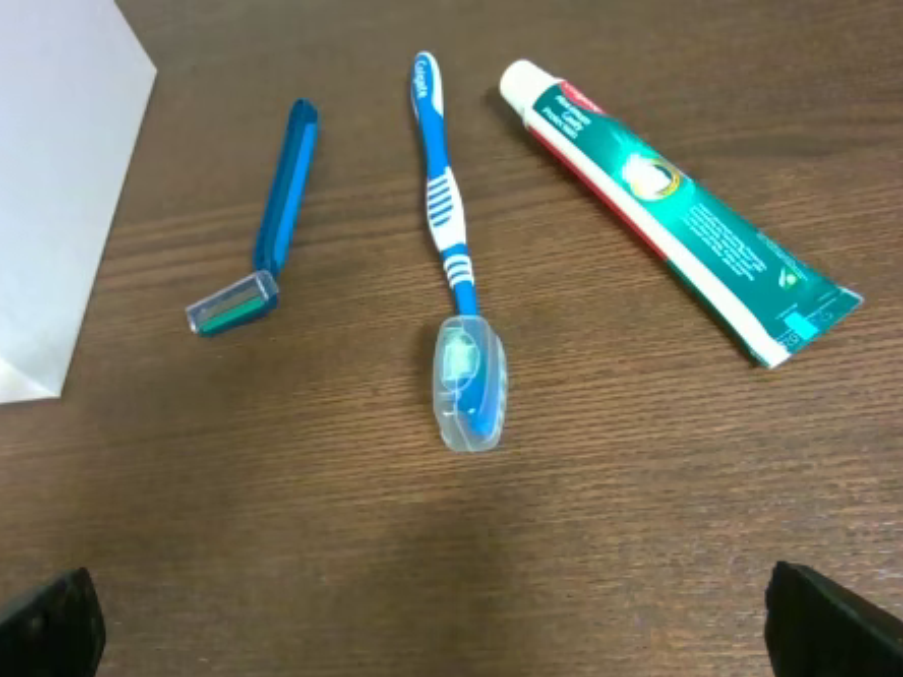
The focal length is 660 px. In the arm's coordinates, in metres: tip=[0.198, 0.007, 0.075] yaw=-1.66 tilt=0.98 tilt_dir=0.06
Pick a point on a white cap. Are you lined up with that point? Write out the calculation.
White cap: pixel (525, 82)
Spot straight below the gripper: (486, 670)
Error right in the picture ≈ 0.026 m
Error up in the picture ≈ 0.196 m
Picture right, in the arm's axes = (cos(yaw), sin(yaw)) = (cos(-1.66), sin(-1.66)) = (-0.089, -0.996)
Picture up, in the arm's axes = (-sin(yaw), cos(yaw)) = (0.996, -0.089)
Move = error right × picture right + error up × picture up = 0.026 × (-0.089, -0.996) + 0.196 × (0.996, -0.089) = (0.193, -0.043) m
New position = tip + move = (0.198, 0.007) + (0.193, -0.043) = (0.391, -0.036) m
Length of the move = √(0.193² + (-0.043)²) = 0.198 m
Lined up (within 0.02 m)? 0.198 ≥ 0.02, so no
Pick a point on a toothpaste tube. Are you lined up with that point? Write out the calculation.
Toothpaste tube: pixel (777, 303)
Spot straight below the gripper: (486, 670)
Error right in the picture ≈ 0.090 m
Error up in the picture ≈ 0.095 m
Picture right, in the arm's axes = (cos(yaw), sin(yaw)) = (cos(-1.66), sin(-1.66)) = (-0.089, -0.996)
Picture up, in the arm's axes = (-sin(yaw), cos(yaw)) = (0.996, -0.089)
Move = error right × picture right + error up × picture up = 0.090 × (-0.089, -0.996) + 0.095 × (0.996, -0.089) = (0.087, -0.098) m
New position = tip + move = (0.198, 0.007) + (0.087, -0.098) = (0.285, -0.091) m
Length of the move = √(0.087² + (-0.098)²) = 0.131 m
Lined up (within 0.02 m)? 0.131 ≥ 0.02, so no
